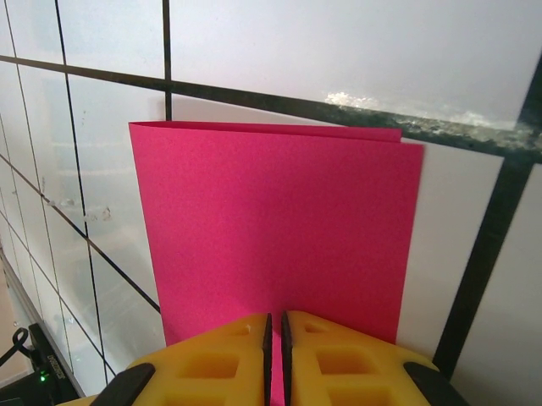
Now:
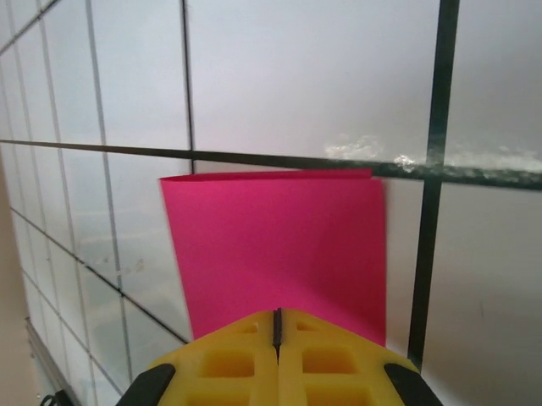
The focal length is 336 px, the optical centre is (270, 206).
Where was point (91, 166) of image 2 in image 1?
[51, 88]
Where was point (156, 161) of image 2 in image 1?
[124, 91]
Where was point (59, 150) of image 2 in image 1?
[17, 67]
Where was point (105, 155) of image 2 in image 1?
[66, 77]
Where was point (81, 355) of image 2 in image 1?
[51, 295]
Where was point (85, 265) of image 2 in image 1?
[51, 204]
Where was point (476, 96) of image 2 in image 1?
out of view
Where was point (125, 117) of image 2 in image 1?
[89, 29]
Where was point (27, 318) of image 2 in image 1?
[1, 248]
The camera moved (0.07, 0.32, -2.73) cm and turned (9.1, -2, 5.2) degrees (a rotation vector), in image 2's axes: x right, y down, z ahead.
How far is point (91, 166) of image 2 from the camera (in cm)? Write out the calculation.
Same point in image 1: (51, 88)
Lens distortion: small
Without the rotation = (51, 88) rotated by (-9.1, 2, -5.2) degrees = (68, 165)
Disparity in x = 68 - 91 = -23 px
Pixels from centre = 68 - 270 = -202 px
Depth = (focal length * move right - pixels from centre * move ahead) / disparity = (336 * 0.07 - (-202) * (-2.73)) / (-23) = (23.52 - 551.46) / (-23) = -527.94 / (-23) = 23.0 cm
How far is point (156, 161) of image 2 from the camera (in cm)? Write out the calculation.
Same point in image 1: (124, 91)
Lens distortion: small
Without the rotation = (124, 91) rotated by (-9.1, 2, -5.2) degrees = (136, 161)
Disparity in x = 136 - 156 = -20 px
Pixels from centre = 136 - 270 = -134 px
Depth = (focal length * move right - pixels from centre * move ahead) / disparity = (336 * 0.07 - (-134) * (-2.73)) / (-20) = (23.52 - 365.82) / (-20) = -342.3 / (-20) = 17.1 cm
